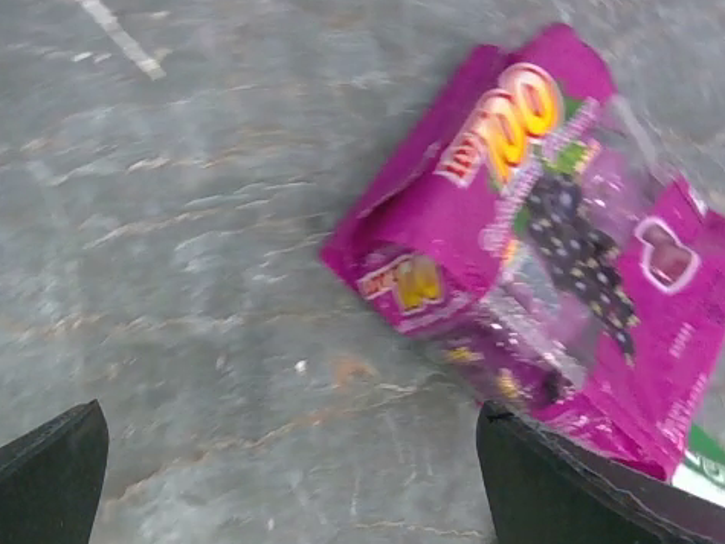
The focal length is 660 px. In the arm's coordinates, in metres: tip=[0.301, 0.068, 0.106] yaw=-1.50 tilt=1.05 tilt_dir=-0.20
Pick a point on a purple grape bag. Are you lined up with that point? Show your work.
Purple grape bag: pixel (536, 255)
Where the gripper would land if lowered straight down: (179, 414)
Offset right in the image ≈ 0.119 m
Offset up in the image ≈ 0.058 m
Image right, in the arm's axes = (cos(yaw), sin(yaw)) = (cos(-1.50), sin(-1.50)) = (0.071, -0.997)
Image up, in the arm's axes = (-sin(yaw), cos(yaw)) = (0.997, 0.071)
Move = offset right * image right + offset up * image up = 0.119 * (0.071, -0.997) + 0.058 * (0.997, 0.071) = (0.066, -0.115) m
Target = tip + move = (0.301, 0.068) + (0.066, -0.115) = (0.367, -0.047) m
Distance to move = sqrt(0.066^2 + (-0.115)^2) = 0.133 m
Lined up (within 0.02 m)? 0.133 >= 0.02, so no
